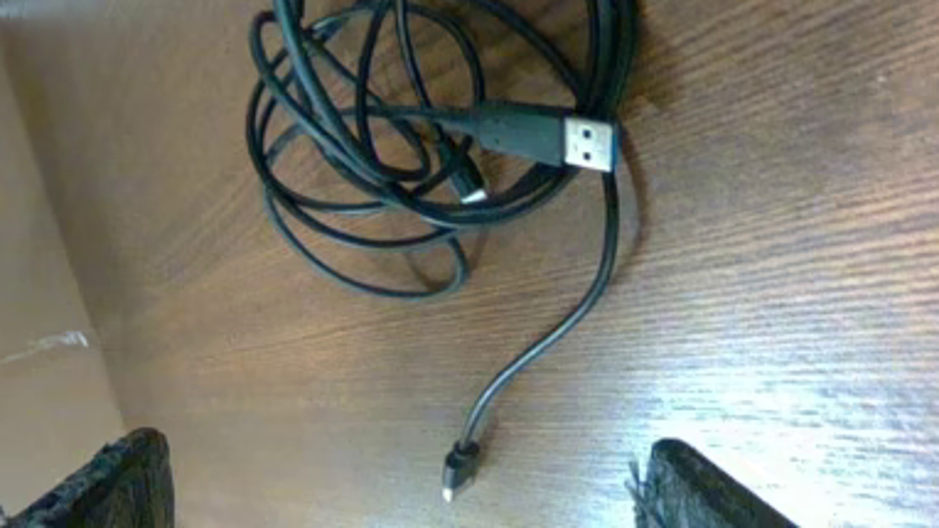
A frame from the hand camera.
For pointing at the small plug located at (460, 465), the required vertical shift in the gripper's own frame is down.
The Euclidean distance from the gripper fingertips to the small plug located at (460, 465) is 22.0 cm.
